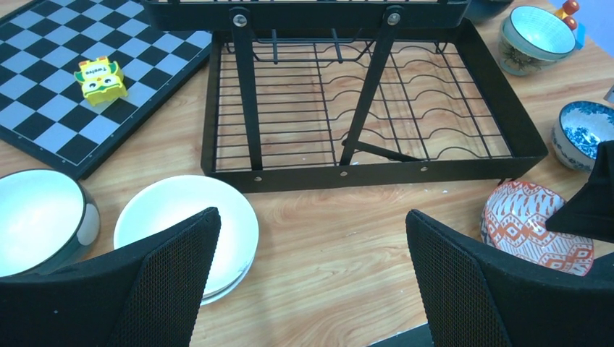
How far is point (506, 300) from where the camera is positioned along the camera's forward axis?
2.79 inches

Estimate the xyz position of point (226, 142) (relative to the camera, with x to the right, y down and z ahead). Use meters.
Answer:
(-0.117, -0.048, 0.428)

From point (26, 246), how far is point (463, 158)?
543mm

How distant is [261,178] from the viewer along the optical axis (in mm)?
346

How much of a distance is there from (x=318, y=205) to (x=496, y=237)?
0.208 metres

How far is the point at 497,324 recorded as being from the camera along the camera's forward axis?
0.074 m

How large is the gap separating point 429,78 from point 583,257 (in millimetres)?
333

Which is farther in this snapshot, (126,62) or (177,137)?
(126,62)

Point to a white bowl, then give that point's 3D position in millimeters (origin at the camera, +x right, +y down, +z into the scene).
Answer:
(168, 204), at (-138, 27, 298)

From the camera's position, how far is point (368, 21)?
199 millimetres

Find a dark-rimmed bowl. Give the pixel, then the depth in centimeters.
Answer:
(36, 217), 33.5 centimeters

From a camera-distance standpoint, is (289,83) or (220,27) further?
(289,83)

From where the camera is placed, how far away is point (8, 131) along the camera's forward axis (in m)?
0.387

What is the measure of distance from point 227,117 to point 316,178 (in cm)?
17.8

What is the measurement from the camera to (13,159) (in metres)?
0.390

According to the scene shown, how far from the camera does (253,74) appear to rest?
22.2 centimetres

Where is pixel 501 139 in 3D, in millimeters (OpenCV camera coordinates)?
(277, -54, 455)

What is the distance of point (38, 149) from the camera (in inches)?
14.86

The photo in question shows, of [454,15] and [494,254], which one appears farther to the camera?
[454,15]
